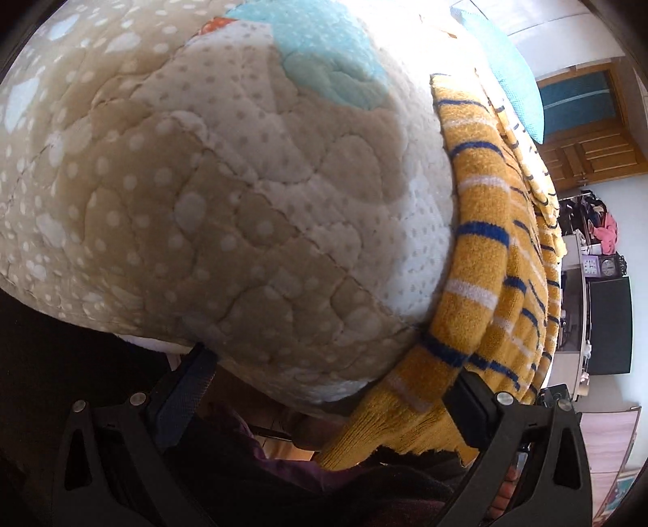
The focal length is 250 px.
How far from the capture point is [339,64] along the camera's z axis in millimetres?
62

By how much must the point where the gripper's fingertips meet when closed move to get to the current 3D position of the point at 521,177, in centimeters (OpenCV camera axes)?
(18.2, -12.0, 3.0)

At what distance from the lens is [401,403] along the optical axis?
8.2 cm

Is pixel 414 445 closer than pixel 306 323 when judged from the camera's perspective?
No

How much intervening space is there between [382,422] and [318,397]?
28mm

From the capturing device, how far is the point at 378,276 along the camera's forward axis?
6.8cm

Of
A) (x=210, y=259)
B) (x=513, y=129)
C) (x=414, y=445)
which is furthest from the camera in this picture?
(x=513, y=129)

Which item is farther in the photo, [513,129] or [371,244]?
[513,129]

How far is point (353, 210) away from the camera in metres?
0.061

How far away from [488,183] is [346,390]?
9.9cm

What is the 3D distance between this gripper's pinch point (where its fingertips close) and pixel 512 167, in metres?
0.211

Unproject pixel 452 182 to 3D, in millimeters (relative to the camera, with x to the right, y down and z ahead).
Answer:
(56, -38, 91)

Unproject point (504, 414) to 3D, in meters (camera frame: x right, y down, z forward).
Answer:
(0.058, 0.045, 0.053)

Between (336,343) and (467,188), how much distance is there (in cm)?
7.8

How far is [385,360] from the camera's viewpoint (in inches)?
3.32

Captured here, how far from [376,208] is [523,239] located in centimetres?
11.2

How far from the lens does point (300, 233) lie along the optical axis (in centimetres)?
5.6

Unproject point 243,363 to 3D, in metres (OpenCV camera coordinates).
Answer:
(-0.026, 0.030, 0.075)

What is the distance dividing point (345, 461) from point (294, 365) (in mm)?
58

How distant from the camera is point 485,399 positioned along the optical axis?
0.063m

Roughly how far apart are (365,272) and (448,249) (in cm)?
3.9

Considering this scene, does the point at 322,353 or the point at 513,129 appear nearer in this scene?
the point at 322,353

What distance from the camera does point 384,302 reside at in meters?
0.072

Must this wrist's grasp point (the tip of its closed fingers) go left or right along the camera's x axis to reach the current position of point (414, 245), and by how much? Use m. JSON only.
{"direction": "right", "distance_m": 0.029}

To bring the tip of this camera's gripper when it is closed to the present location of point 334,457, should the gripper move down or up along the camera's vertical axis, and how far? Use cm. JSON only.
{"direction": "down", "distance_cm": 4.7}

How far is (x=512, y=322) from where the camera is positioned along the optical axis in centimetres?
9.2

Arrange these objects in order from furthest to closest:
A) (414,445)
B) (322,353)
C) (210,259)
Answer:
(414,445), (322,353), (210,259)
